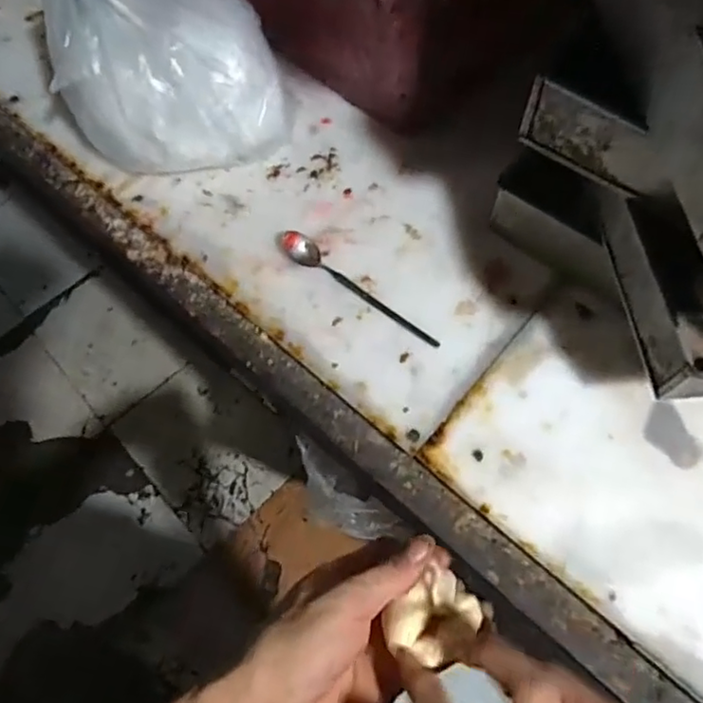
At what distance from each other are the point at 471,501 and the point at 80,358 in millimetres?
1249

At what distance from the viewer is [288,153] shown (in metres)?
0.653

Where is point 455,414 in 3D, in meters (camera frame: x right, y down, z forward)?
(0.089, 0.053, 0.534)

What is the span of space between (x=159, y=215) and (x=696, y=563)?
56.2cm

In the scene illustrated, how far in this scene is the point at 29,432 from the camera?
1399 mm

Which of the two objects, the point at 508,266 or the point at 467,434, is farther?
the point at 508,266

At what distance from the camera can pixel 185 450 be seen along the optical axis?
1.401m

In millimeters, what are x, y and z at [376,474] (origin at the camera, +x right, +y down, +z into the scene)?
(21, 105, 535)

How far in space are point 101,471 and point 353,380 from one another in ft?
3.395

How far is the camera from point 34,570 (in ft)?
4.228

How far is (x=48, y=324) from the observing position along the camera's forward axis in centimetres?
155.3

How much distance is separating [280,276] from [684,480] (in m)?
0.385

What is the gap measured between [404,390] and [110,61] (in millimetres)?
387

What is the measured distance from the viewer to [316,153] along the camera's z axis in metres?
0.657

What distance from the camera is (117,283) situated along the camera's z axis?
5.282 feet

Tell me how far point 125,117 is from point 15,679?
117.7 cm

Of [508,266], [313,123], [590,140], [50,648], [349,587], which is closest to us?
[349,587]

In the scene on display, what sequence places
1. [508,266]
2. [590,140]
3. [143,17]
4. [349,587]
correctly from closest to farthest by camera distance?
1. [349,587]
2. [590,140]
3. [143,17]
4. [508,266]

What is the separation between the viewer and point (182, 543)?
1321 mm

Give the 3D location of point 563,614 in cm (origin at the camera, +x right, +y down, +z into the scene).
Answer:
(16.0, 19.9, 48.7)

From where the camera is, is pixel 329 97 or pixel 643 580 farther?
pixel 329 97

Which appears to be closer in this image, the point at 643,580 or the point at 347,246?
the point at 643,580

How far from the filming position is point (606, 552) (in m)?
0.485
